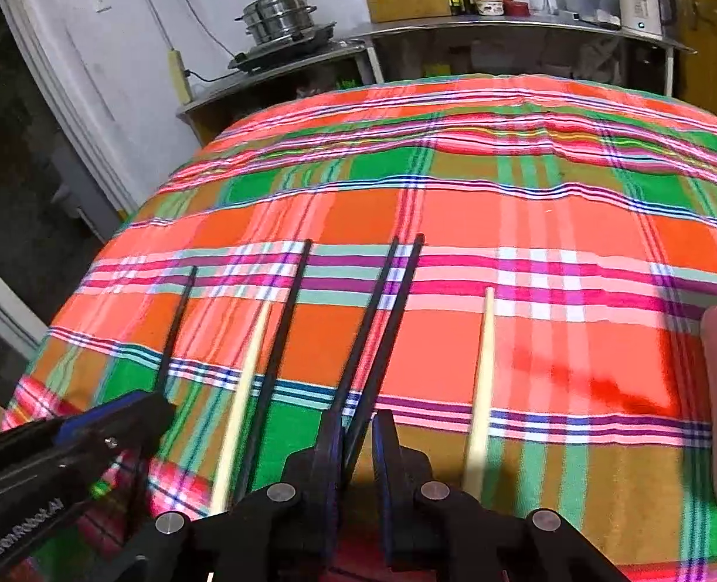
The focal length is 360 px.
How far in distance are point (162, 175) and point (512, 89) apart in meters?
1.21

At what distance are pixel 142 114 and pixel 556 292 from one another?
52.89 inches

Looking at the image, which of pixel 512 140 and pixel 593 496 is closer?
pixel 593 496

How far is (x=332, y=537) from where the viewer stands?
0.06 m

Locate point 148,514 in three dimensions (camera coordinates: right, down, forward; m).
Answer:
(-0.094, 0.097, 0.117)

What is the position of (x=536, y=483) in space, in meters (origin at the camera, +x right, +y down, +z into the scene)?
(0.058, 0.060, 0.094)

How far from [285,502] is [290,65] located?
120.3 centimetres

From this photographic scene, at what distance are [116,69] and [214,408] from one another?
1.29 meters

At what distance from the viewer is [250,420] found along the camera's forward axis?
0.454 ft

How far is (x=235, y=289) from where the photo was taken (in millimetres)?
197

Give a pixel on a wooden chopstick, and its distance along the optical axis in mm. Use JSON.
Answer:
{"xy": [482, 372], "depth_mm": 126}

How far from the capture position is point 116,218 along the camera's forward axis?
1490 mm

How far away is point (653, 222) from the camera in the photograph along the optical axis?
0.496 feet

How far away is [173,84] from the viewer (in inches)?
41.78

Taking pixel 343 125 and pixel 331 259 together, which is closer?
pixel 331 259

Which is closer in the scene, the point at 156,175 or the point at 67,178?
the point at 156,175

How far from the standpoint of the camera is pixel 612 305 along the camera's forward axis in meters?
0.13

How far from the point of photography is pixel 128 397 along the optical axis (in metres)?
0.14
